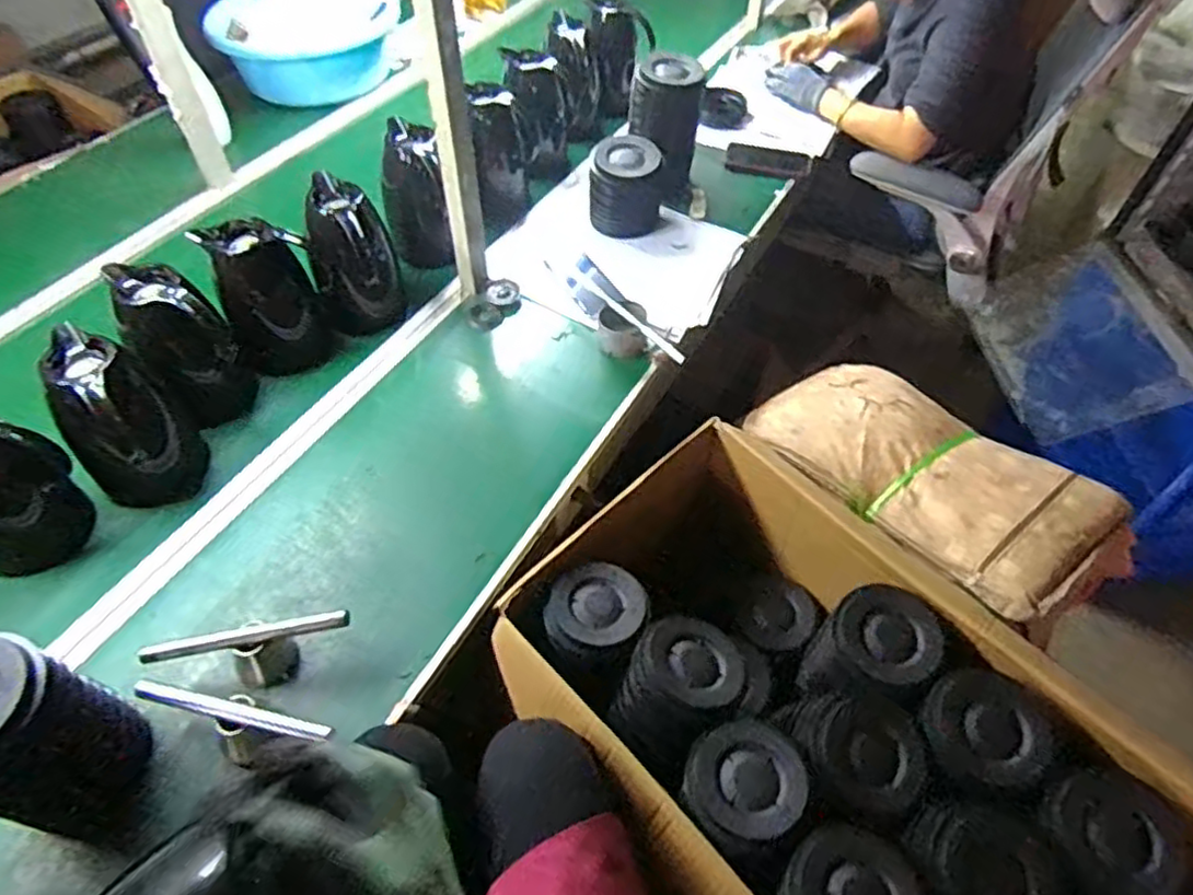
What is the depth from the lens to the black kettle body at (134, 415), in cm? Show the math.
Edge pixels: (50, 334), (195, 495)
Real size across the line of sight ≈ 26.4 cm
Size in the image = sqrt((195 - 50)^2 + (495 - 334)^2) = 217 px
Focal length ≈ 730 px
Depth = focal length * real size / size in the image = 730 * 26.4 / 217 = 88.8 cm
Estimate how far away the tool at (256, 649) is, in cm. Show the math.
Edge pixels: (137, 658), (350, 623)
Real size across the line of sight ≈ 22.5 cm
Size in the image = sqrt((350 - 137)^2 + (658 - 623)^2) = 216 px
Depth = focal length * real size / size in the image = 730 * 22.5 / 216 = 76.0 cm
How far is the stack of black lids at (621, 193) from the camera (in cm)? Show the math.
Edge pixels: (626, 134), (626, 239)
Real size across the line of sight ≈ 18.2 cm
Size in the image = 239 - 134 = 105 px
Depth = focal length * real size / size in the image = 730 * 18.2 / 105 = 126.5 cm
